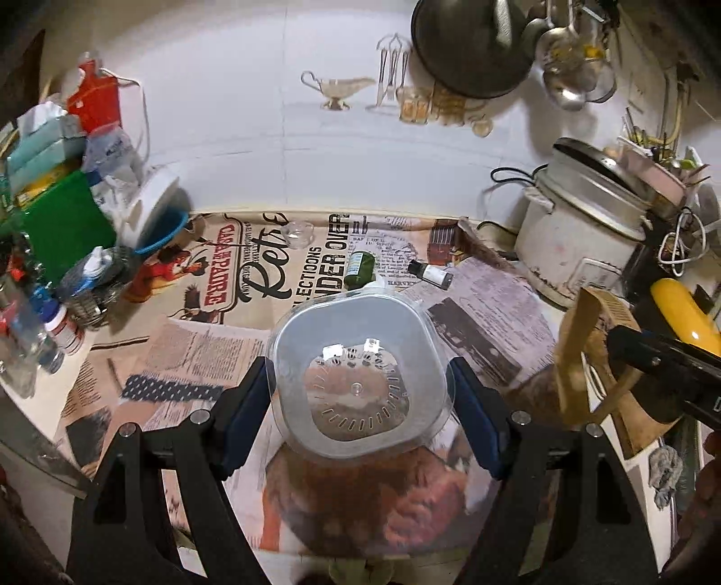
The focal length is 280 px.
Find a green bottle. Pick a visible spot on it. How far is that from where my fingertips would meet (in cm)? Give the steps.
Where the fingertips would meet: pixel (361, 362), depth ≈ 13.1 cm
Green bottle: pixel (361, 270), depth ≈ 39.9 cm
Ahead = object depth - fingertip depth = 39.9 - 13.1 = 26.8 cm
Right of the fingertips ≈ -0.1 cm
Down from the fingertips ≈ -6.3 cm
Straight-line distance = sqrt(ahead^2 + right^2 + down^2) = sqrt(26.8^2 + (-0.1)^2 + (-6.3)^2) = 27.5 cm
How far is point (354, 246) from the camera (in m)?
0.52
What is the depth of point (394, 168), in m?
0.49
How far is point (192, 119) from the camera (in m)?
0.40
